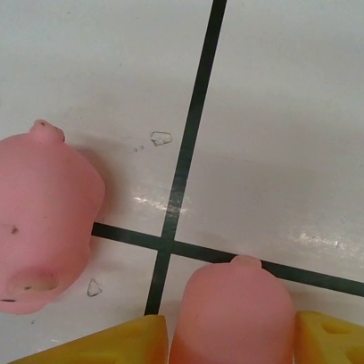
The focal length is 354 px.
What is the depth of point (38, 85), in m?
0.10
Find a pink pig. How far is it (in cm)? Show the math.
Location: (229, 319)
Opposite edges: (174, 334), (293, 334)
Span in pixels = 293 - 174 = 119 px
True span ~ 2.8 cm
Distance = focal length * true span / span in pixels = 354 * 2.8 / 119 = 8.3 cm
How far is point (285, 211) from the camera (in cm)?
10.2
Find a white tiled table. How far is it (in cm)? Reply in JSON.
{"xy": [338, 119], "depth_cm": 10.1}
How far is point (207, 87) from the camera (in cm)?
10.2
